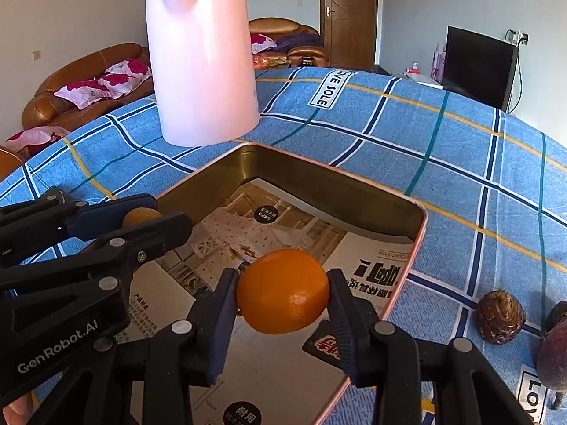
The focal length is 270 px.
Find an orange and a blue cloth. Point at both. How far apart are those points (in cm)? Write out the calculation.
Orange: at (283, 291), depth ≈ 9.9 cm
Blue cloth: at (478, 168), depth ≈ 24.0 cm
Difference in the image plane ≈ 23.2 cm
Depth difference = 24.0 - 9.9 = 14.1 cm
Straight-line distance = √(difference in the image plane² + depth difference²) = √(23.2² + 14.1²) = 27.1 cm
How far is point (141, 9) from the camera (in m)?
2.754
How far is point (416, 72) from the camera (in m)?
1.876
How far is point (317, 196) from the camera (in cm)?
20.3
